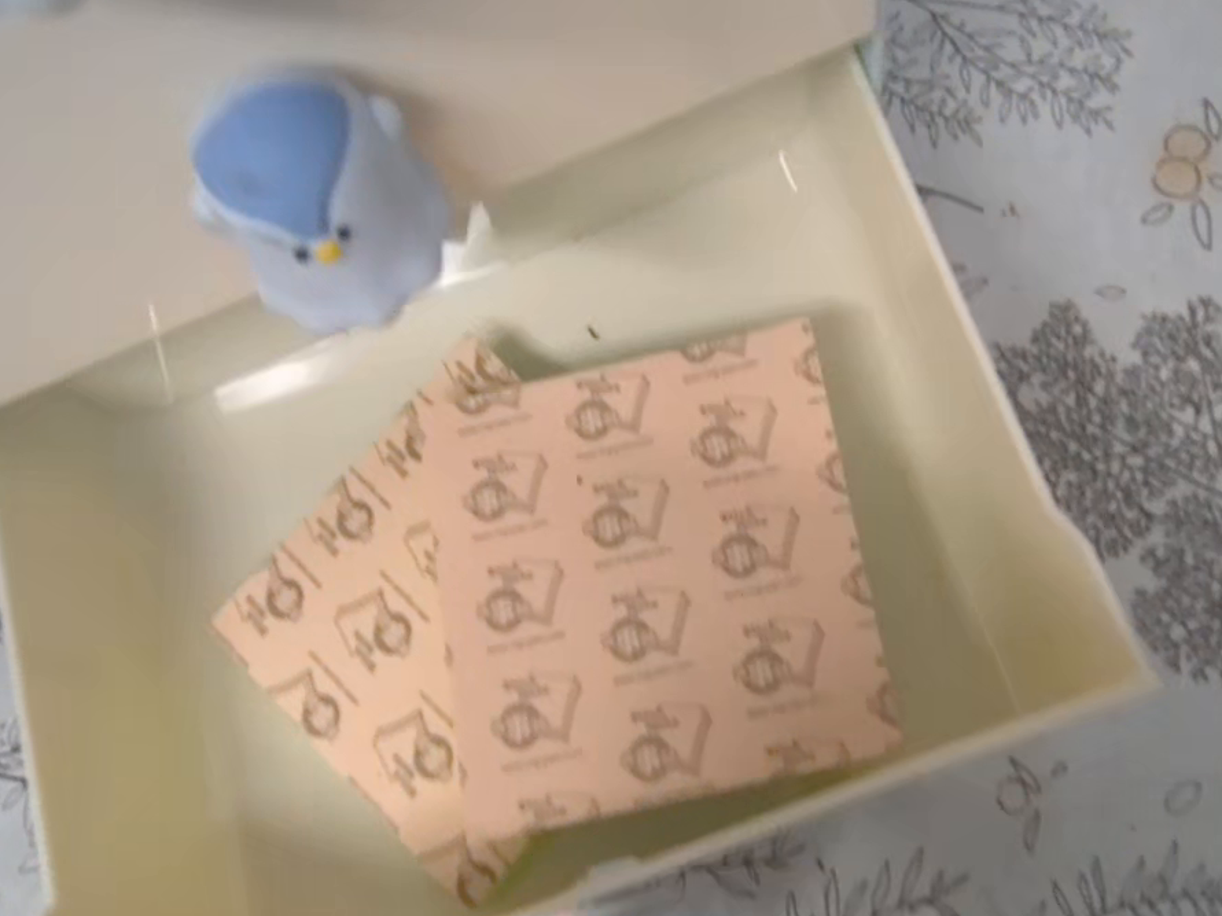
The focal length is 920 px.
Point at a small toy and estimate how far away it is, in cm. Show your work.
Pixel: (323, 187)
Endpoints: (248, 252), (405, 136)
Size in pixels = sqrt((405 - 248)**2 + (252 - 136)**2) = 195 px
Actual size ~ 2.4 cm
Depth = focal length * actual size / size in pixels = 920 * 2.4 / 195 = 11.3 cm
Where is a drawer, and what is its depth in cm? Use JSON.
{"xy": [240, 890], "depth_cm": 18.7}
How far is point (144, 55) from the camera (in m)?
0.107
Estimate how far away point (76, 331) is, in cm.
14.4
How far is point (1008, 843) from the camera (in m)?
0.173
